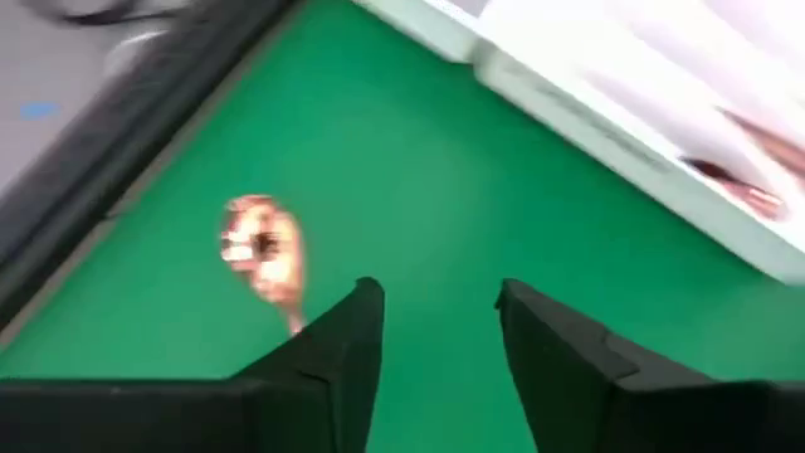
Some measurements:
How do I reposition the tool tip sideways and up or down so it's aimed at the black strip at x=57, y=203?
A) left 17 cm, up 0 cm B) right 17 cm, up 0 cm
A)
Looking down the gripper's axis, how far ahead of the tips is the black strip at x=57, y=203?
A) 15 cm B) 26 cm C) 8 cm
C)
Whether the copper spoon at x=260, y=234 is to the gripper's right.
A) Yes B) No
B)
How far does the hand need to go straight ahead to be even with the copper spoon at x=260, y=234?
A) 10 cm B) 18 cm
A)
